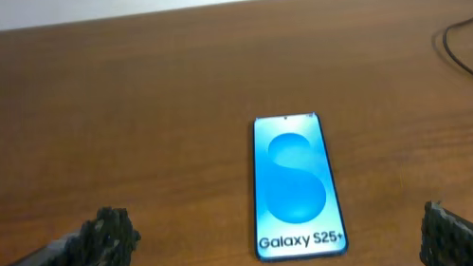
Input: Planning a pinch grasp: is the phone at pixel (300, 229) narrower than the 3.7 inches finger gap? (yes/no)
Output: yes
